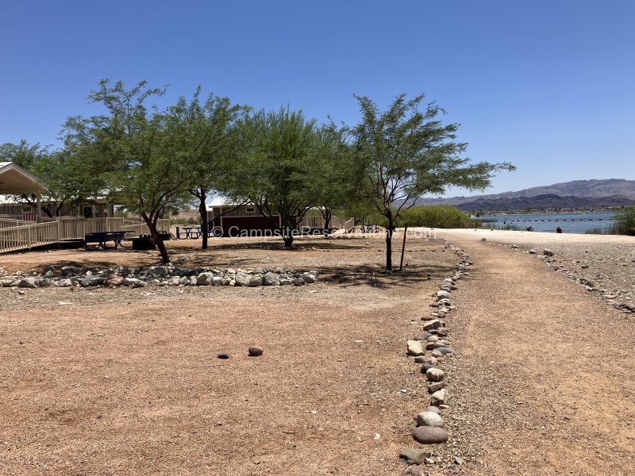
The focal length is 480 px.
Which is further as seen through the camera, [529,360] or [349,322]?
[349,322]

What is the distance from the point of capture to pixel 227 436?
357 centimetres

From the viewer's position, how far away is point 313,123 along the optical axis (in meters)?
26.0

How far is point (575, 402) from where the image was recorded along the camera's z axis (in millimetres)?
4188

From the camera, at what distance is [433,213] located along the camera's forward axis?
4916 centimetres

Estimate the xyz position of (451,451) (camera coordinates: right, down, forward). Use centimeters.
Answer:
(95, 152, 339)

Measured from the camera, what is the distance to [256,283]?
11125 mm

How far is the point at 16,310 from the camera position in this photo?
8133 mm

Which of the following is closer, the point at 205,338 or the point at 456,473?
the point at 456,473

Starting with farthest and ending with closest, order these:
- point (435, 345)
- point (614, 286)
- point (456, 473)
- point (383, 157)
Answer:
point (383, 157) → point (614, 286) → point (435, 345) → point (456, 473)

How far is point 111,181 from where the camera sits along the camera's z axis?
1338 cm

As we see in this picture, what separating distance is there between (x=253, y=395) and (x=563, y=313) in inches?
229

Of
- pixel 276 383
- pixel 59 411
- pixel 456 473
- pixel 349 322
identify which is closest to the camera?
pixel 456 473

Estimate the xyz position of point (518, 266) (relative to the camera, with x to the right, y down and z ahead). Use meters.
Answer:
(6.17, 0.89, 14.58)

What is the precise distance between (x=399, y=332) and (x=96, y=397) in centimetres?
400

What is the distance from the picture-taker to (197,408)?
405cm

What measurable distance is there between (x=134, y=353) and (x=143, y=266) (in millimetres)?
10189

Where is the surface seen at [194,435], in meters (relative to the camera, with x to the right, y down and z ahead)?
(-0.93, 1.49, 3.58)

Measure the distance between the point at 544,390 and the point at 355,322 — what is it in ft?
10.7

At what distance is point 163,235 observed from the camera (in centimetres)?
2861

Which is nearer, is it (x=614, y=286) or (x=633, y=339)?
(x=633, y=339)

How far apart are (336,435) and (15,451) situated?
2.29 metres

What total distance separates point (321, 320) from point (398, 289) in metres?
3.92
